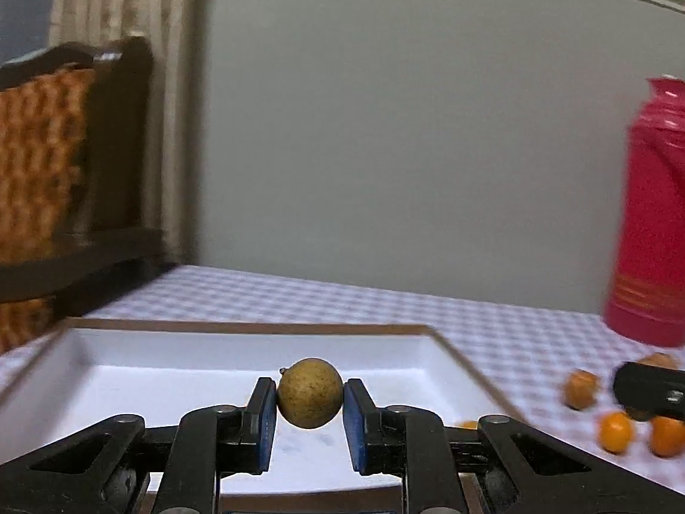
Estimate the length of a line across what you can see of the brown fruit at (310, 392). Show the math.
True size ≈ 2.3 cm
Opposite edges: (310, 358), (310, 428)
Size in pixels = 428 - 358 = 70 px
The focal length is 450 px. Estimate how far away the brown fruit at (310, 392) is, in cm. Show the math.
Depth = focal length * true size / size in pixels = 450 * 2.3 / 70 = 14.8 cm
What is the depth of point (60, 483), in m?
0.063
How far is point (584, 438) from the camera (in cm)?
28.6
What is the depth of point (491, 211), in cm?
63.4
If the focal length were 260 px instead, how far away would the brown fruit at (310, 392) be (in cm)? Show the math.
Depth = focal length * true size / size in pixels = 260 * 2.3 / 70 = 8.5 cm
